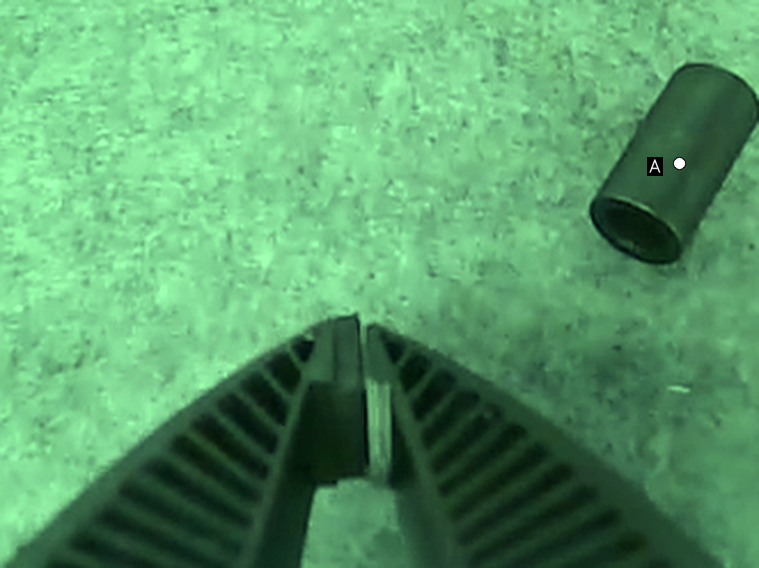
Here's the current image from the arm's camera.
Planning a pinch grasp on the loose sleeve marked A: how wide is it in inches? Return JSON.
{"estimate_in": 0.7}
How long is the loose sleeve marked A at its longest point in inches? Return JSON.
{"estimate_in": 1.5}
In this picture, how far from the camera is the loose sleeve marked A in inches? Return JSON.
{"estimate_in": 7.0}
